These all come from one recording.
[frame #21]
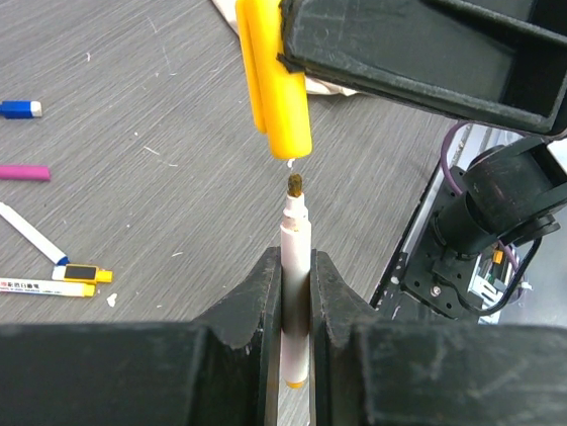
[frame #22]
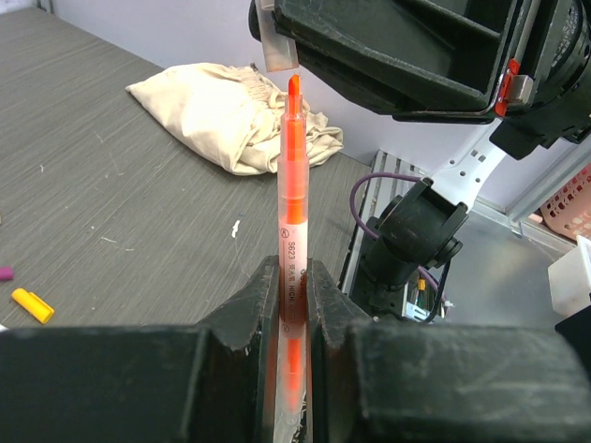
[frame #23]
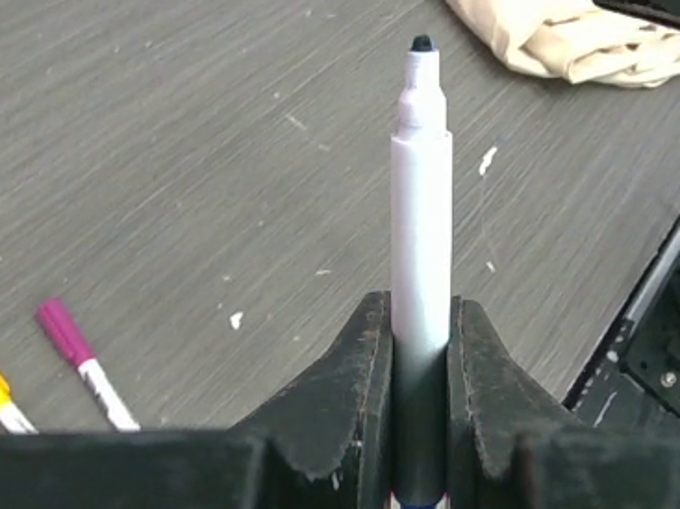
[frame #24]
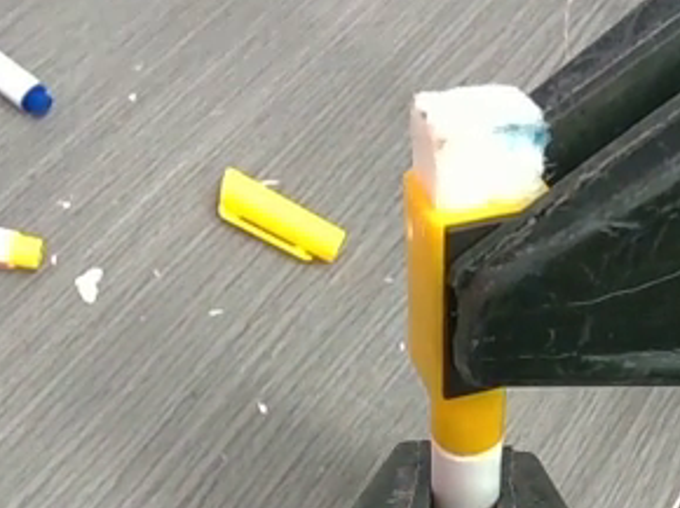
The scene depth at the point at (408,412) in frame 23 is 0.115m.
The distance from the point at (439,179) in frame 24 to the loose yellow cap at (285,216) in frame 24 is 0.214m.
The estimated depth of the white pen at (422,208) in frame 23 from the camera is 0.104m.
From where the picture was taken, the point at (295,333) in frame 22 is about 0.135m away.
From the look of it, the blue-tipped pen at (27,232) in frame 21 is 0.328m from the camera.
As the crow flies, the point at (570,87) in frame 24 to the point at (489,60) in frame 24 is 0.267m.
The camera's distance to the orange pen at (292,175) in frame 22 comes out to 0.113m.
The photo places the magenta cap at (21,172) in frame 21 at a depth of 0.347m.
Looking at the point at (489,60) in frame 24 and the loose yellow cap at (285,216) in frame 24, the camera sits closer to the loose yellow cap at (285,216) in frame 24.
